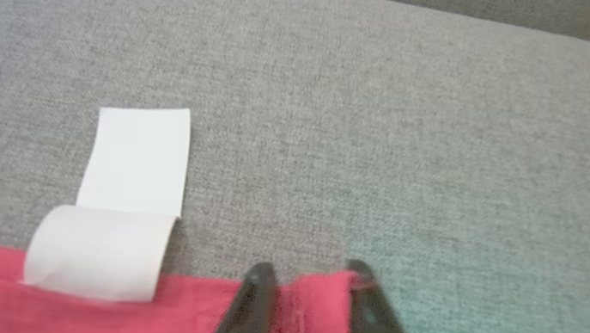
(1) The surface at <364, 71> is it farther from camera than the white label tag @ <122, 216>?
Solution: yes
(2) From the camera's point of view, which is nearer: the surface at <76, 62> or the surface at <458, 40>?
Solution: surface at <76, 62>
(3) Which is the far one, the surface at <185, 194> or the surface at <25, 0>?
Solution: surface at <25, 0>
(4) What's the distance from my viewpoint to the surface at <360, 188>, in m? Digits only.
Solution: 0.120
